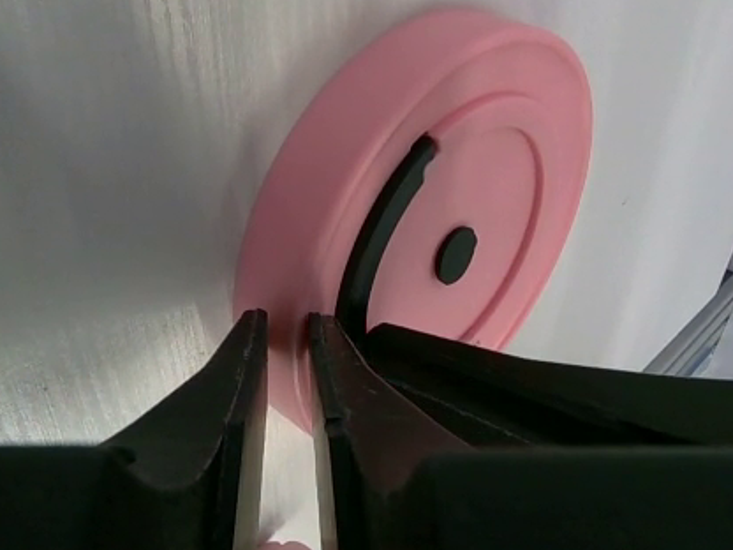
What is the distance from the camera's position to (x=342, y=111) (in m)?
0.140

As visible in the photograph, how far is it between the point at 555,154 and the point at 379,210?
0.074 m

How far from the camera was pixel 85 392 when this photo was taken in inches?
5.25

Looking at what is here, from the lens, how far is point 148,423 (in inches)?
3.35

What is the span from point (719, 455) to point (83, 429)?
128mm

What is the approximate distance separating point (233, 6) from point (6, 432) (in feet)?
0.293

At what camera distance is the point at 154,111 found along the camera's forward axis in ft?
0.383

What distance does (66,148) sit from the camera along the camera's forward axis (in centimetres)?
10.7

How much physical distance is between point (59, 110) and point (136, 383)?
63 millimetres

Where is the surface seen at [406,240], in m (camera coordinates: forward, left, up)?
(0.167, -0.009, 0.008)

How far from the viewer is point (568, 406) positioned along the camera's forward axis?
13.1 cm

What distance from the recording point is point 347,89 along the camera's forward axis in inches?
5.62

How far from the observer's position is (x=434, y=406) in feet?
0.499

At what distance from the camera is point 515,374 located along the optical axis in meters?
0.142

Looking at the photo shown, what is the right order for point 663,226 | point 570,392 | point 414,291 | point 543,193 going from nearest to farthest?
1. point 570,392
2. point 414,291
3. point 543,193
4. point 663,226

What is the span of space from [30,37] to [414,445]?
79mm

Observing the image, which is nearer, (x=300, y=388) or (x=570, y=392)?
(x=570, y=392)

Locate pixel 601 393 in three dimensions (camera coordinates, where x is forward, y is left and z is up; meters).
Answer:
(0.131, -0.043, -0.022)

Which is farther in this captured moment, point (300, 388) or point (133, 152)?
point (300, 388)

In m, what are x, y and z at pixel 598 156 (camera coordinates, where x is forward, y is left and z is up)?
(0.272, -0.089, 0.046)

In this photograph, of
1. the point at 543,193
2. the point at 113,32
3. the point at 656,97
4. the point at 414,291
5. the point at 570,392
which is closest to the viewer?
the point at 113,32

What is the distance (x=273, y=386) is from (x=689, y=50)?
0.238 meters

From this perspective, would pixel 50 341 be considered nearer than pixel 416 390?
Yes
